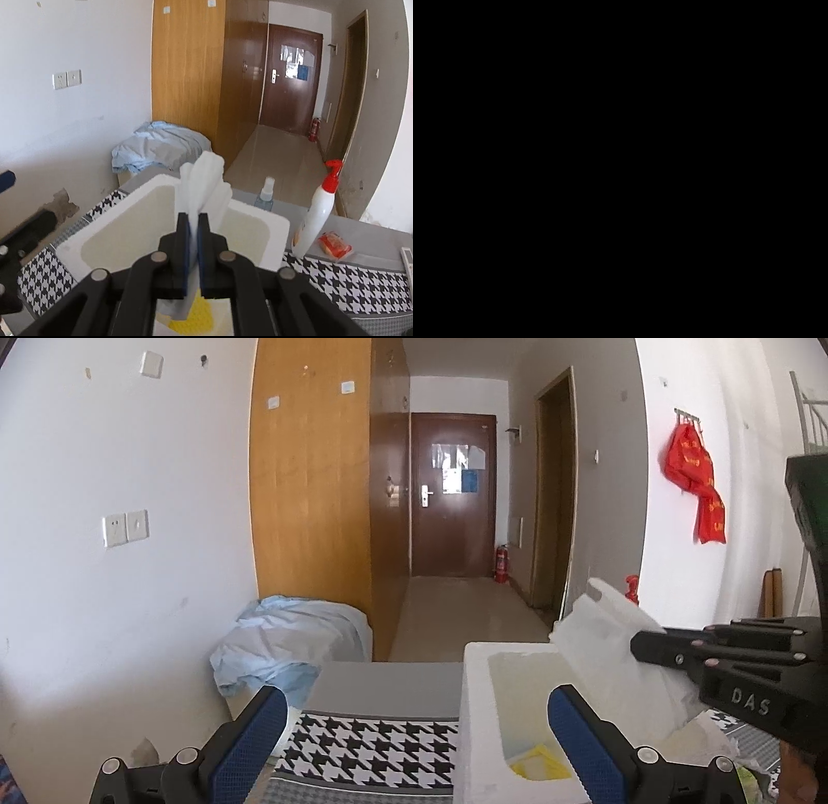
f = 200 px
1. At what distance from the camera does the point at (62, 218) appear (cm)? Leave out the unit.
91.4
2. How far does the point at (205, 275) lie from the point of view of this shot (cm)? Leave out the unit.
7.1
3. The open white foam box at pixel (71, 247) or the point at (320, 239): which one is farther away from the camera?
point at (320, 239)
